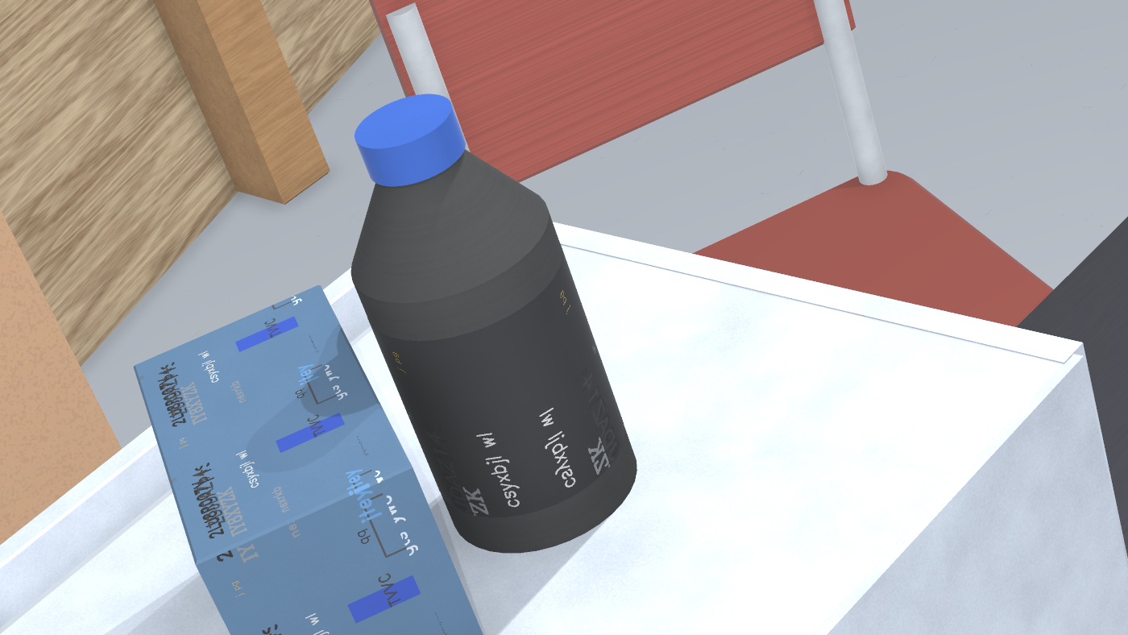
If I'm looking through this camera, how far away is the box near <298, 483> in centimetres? ~61.4 centimeters
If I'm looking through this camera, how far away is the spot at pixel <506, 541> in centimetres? ~68.9 centimeters
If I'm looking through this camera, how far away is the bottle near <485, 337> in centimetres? ~64.6 centimeters
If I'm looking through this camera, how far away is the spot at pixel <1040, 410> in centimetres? ~67.7 centimeters
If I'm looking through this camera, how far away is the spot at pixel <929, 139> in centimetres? ~309.4 centimeters
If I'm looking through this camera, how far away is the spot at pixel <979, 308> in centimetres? ~191.7 centimeters
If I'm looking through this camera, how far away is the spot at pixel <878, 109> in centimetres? ~320.4 centimeters
